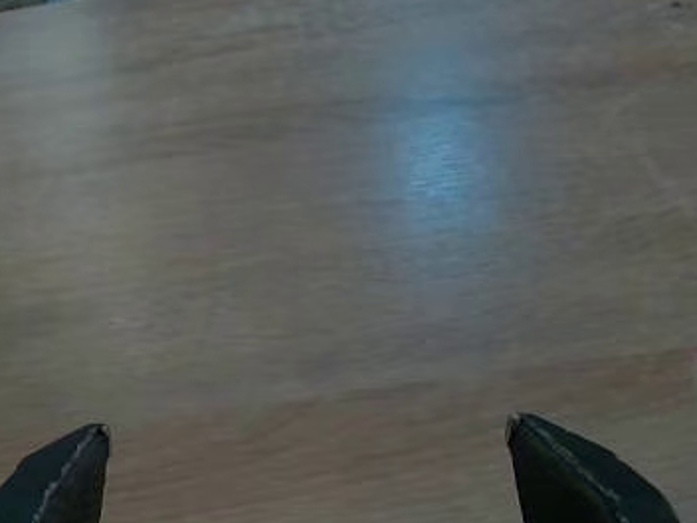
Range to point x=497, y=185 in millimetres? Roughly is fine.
292mm
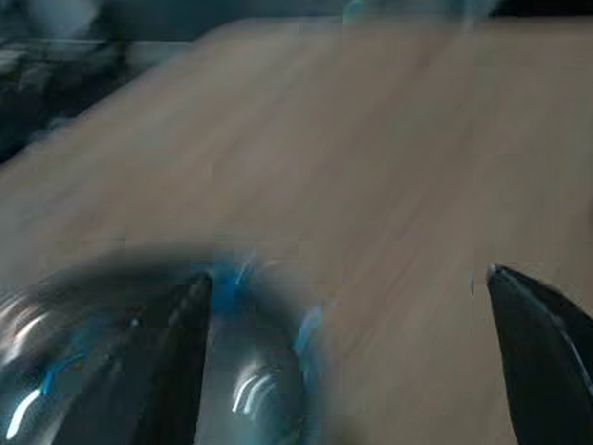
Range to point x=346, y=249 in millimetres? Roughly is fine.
301mm
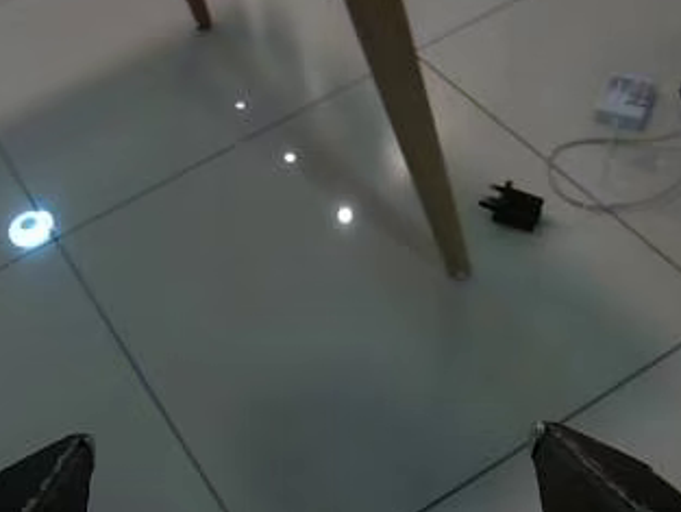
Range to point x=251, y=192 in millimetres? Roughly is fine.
1077mm
